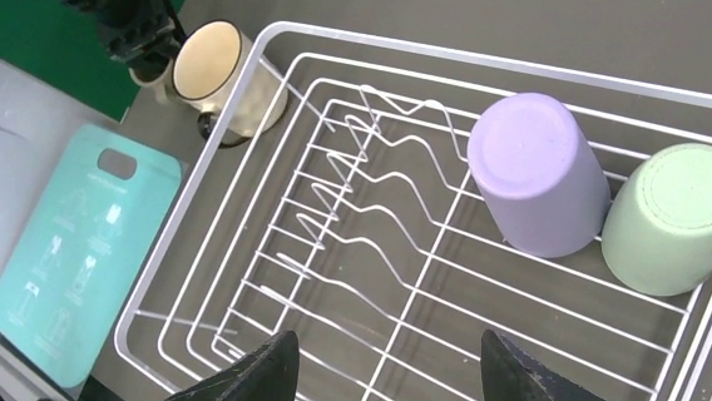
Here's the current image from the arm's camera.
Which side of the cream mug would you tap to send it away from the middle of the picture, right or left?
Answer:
right
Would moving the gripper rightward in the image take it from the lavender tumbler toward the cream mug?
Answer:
no
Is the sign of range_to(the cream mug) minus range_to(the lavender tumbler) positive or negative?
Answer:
positive
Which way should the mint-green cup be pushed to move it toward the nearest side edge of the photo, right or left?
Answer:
right
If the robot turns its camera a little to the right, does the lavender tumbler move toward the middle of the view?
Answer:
yes
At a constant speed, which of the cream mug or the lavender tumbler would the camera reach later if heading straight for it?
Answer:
the cream mug
